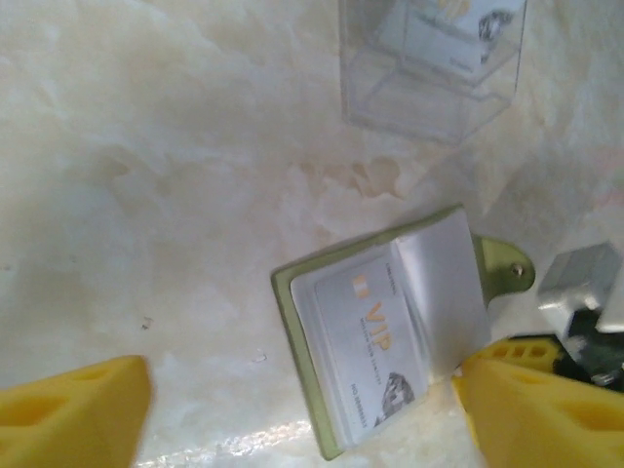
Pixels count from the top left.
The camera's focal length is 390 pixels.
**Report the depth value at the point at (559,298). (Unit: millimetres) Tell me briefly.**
158 mm, roughly.

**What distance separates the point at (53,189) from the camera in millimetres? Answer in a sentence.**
It's about 147 mm away.

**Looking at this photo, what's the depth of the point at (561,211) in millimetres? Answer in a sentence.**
It's about 360 mm away.

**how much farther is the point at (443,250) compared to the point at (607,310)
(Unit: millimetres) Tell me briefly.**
96 mm, approximately.

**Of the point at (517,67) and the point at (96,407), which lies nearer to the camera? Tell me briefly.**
Closer: the point at (96,407)

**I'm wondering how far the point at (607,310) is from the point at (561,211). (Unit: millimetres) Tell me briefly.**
About 253 mm apart.

